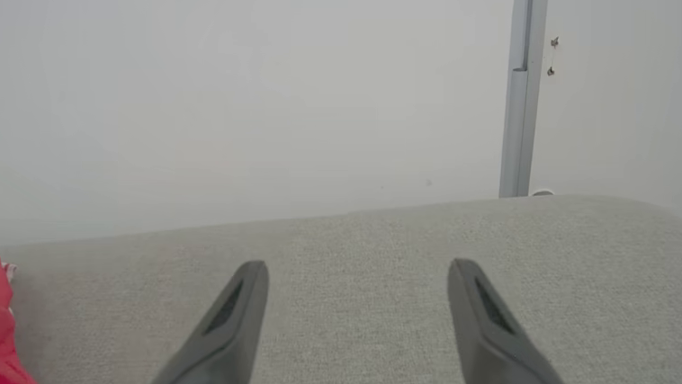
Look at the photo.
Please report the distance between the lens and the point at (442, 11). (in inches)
The depth is 21.4 inches.
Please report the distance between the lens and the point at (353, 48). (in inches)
The depth is 21.7 inches.
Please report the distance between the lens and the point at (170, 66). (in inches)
The depth is 21.4 inches.
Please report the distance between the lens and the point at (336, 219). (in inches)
The depth is 17.1 inches.
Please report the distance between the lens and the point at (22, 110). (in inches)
The depth is 21.6 inches.
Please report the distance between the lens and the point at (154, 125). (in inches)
The depth is 22.4 inches.
